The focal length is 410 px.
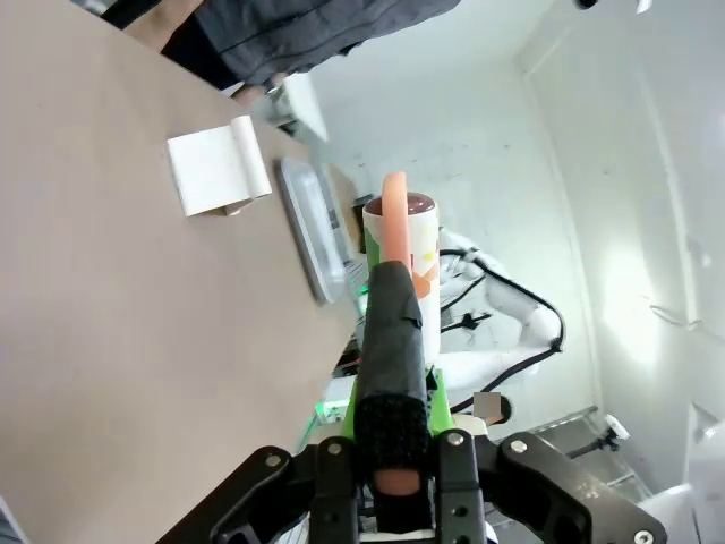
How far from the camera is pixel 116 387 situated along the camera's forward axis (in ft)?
0.908

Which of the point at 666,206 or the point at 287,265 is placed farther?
the point at 666,206

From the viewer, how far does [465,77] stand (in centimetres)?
387.6

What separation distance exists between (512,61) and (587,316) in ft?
9.342

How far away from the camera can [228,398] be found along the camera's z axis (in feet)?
1.452

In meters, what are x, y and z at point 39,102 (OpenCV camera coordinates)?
(-0.274, -0.157, 0.230)

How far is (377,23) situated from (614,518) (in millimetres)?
935

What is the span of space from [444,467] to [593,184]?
142.53 inches

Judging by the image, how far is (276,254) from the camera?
75.2cm

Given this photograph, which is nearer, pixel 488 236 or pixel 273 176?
pixel 273 176

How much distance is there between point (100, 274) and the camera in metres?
0.290

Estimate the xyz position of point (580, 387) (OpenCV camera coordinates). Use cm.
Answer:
(237.4, 106.1, 413.1)

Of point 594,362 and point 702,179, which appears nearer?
point 702,179

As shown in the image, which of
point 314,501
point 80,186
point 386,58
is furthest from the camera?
point 386,58

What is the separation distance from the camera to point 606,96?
7.625 ft

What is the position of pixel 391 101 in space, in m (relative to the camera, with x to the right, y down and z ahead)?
(0.224, -2.056, 4.062)

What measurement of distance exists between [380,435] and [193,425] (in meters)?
0.326

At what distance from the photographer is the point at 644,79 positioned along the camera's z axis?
1805mm

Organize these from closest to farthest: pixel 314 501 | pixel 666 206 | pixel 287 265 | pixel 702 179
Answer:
pixel 314 501
pixel 287 265
pixel 702 179
pixel 666 206

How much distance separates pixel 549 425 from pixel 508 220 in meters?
2.376

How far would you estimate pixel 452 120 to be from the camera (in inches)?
157.29

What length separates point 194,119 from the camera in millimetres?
525

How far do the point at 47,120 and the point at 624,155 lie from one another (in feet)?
10.045
